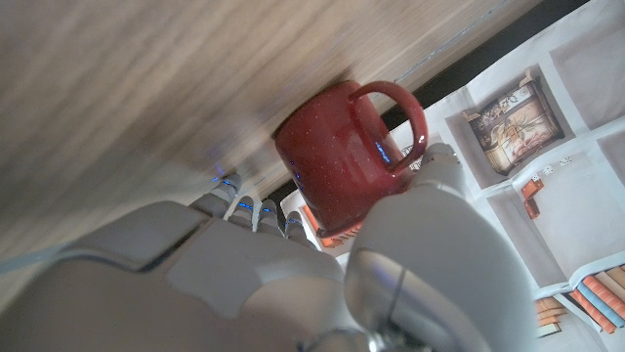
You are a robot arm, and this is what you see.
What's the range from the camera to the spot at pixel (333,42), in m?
0.10m
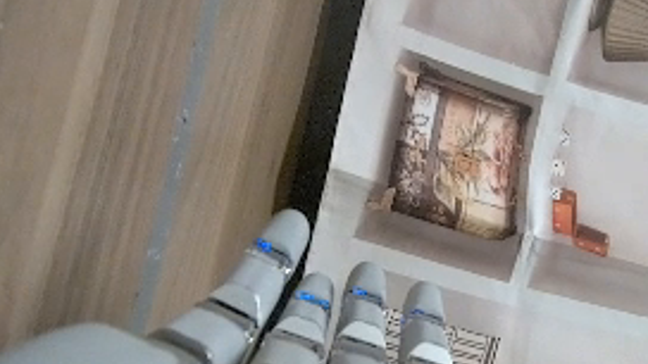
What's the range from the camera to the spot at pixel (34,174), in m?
0.19m
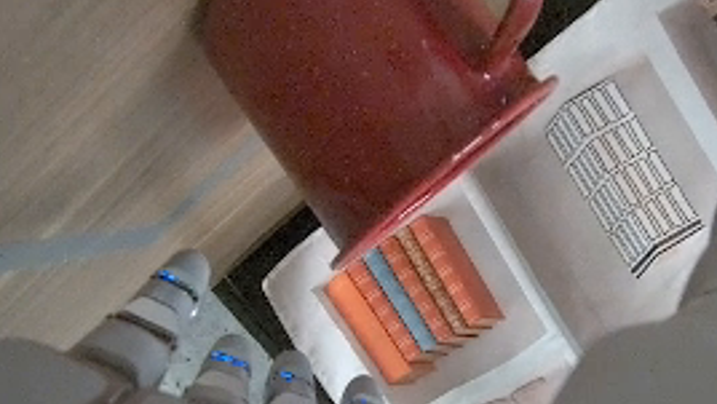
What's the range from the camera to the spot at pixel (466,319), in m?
0.49m
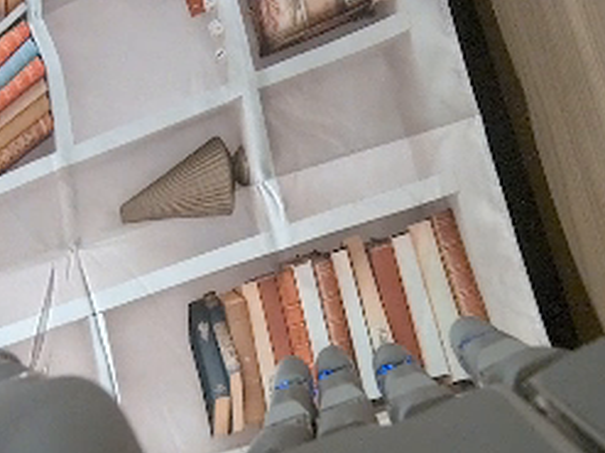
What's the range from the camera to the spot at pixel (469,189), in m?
0.48m
